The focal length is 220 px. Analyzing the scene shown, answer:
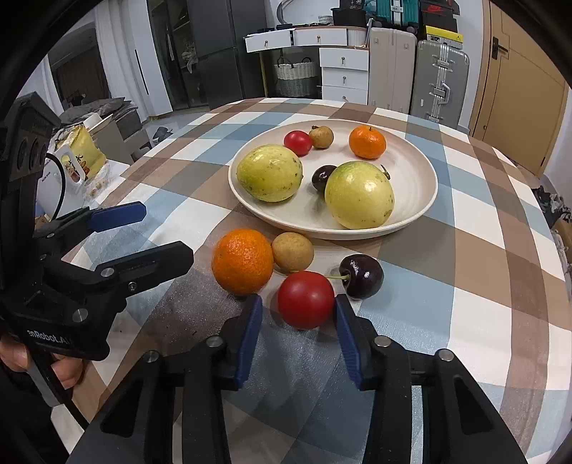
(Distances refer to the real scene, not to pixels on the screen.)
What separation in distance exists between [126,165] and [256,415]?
0.838 metres

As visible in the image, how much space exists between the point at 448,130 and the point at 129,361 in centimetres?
58.8

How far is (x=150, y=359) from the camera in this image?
6.1 centimetres

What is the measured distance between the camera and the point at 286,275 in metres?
0.158

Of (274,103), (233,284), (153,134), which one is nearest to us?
(233,284)

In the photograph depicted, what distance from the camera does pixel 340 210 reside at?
0.504 feet

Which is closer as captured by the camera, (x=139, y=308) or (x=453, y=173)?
(x=139, y=308)

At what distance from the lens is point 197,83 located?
1.818 meters

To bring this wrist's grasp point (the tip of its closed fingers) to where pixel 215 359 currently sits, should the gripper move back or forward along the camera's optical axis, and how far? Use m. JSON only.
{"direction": "back", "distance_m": 0.060}

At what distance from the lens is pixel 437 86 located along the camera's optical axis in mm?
917

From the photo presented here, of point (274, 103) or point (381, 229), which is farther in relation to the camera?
point (274, 103)

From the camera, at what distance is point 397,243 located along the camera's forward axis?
6.61 inches

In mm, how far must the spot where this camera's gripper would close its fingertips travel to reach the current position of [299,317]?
11

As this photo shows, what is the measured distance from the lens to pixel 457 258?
0.152 metres

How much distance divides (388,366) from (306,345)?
72 millimetres

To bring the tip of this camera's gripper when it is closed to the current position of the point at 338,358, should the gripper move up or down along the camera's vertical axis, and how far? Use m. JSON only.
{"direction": "down", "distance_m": 0.031}

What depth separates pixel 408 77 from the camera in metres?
1.002

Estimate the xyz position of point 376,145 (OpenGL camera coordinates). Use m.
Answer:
(0.092, 0.118, -0.222)

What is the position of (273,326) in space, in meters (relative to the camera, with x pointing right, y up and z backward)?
(-0.015, -0.052, -0.136)

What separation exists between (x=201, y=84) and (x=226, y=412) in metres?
2.754

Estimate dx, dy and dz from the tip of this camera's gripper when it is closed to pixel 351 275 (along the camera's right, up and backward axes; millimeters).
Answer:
(32, 19, -2)

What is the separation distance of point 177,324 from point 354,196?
6.26 inches

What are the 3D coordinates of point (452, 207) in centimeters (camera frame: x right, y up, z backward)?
(16.7, 4.2, -18.9)

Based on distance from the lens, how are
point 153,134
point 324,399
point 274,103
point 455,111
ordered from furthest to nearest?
point 153,134
point 455,111
point 274,103
point 324,399

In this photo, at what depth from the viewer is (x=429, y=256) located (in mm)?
157

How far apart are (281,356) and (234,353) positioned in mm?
58

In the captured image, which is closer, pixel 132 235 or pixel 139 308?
pixel 139 308
